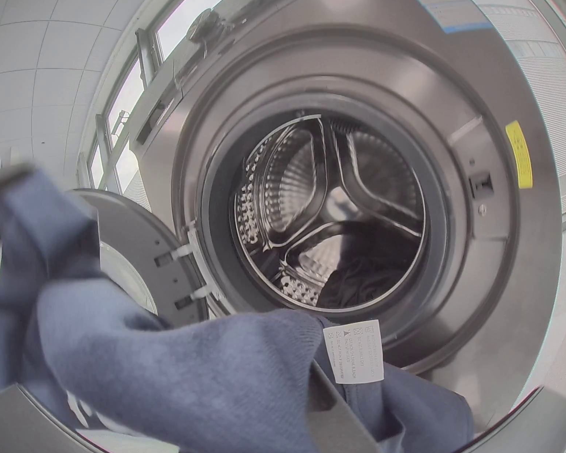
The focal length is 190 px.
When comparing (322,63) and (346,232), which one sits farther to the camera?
(346,232)

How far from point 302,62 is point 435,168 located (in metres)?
0.167

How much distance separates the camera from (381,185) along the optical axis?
41.4 centimetres

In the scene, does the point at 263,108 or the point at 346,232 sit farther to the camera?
the point at 346,232

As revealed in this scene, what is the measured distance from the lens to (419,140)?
0.453 ft

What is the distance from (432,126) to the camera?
0.431ft

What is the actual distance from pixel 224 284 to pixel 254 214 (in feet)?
1.011

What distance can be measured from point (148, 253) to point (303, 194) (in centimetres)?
38.5

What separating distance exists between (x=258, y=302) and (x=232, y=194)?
7.36 inches

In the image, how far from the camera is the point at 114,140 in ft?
5.681

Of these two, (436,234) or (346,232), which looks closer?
(436,234)

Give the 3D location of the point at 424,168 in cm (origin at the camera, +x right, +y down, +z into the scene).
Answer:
(12.2, -5.1, 14.1)

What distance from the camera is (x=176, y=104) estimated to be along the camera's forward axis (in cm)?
24.6

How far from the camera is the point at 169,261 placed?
27.1 cm

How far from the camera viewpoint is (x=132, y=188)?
1.778m

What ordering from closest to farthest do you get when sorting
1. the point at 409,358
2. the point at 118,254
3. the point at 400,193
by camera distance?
the point at 409,358, the point at 118,254, the point at 400,193

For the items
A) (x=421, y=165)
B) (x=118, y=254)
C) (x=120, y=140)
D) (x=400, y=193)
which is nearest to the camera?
(x=421, y=165)

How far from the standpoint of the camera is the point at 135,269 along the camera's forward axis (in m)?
0.248

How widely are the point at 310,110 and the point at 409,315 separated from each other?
0.778 ft

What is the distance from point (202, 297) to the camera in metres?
0.293

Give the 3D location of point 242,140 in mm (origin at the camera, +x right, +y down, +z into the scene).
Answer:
(-50, -110, 228)

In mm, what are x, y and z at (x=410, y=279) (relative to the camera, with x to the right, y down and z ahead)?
(168, 67, 217)

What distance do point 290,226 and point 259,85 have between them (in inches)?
15.49
